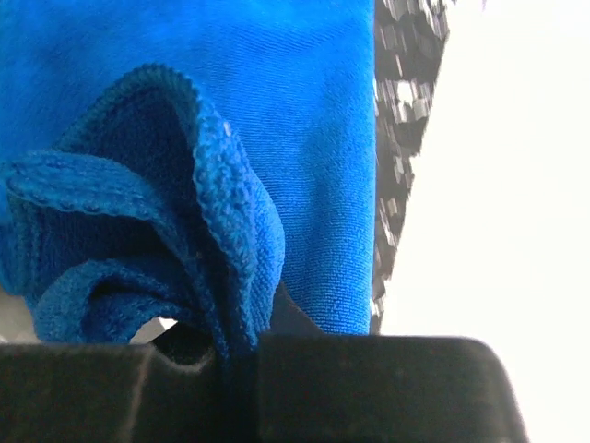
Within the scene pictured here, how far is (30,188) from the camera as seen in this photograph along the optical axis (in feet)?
0.272

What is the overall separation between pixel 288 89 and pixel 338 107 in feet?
0.073

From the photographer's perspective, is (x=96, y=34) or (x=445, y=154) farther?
(x=445, y=154)

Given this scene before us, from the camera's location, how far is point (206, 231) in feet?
0.268

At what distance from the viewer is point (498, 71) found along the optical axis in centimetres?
33.0

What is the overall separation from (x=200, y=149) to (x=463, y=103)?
0.301 meters

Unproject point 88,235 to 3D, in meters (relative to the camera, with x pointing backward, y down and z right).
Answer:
(-0.096, 0.004, -0.051)

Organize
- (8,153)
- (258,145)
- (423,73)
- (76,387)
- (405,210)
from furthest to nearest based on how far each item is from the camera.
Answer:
1. (405,210)
2. (423,73)
3. (258,145)
4. (8,153)
5. (76,387)

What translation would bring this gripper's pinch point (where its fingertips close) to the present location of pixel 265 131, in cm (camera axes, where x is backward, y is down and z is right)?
(-1.1, -5.5, 0.4)

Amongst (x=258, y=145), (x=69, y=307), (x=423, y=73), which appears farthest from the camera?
(x=423, y=73)

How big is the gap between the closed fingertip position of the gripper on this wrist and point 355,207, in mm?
47

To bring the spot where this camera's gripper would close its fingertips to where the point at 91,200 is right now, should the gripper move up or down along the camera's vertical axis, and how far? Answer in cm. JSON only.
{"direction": "up", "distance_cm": 2.4}

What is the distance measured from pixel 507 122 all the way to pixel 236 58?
10.46 inches

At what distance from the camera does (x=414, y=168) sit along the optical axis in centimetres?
30.7

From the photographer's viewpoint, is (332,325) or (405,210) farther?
(405,210)

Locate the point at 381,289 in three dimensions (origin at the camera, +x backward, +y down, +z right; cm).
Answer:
(-32.6, 5.5, 6.9)

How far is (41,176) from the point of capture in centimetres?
8.4

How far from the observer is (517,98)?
33.8 centimetres

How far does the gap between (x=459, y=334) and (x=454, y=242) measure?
7.7 cm

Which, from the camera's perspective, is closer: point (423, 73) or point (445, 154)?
point (423, 73)

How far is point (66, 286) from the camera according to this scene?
0.274 feet

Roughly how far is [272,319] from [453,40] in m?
0.281

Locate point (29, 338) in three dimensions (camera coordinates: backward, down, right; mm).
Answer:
(-147, 45, -102)

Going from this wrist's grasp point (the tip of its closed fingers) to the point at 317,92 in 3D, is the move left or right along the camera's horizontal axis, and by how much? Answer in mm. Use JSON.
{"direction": "right", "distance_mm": 26}

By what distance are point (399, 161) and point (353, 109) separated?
0.426 feet

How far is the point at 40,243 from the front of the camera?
9.5cm

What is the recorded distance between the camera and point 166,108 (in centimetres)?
8.8
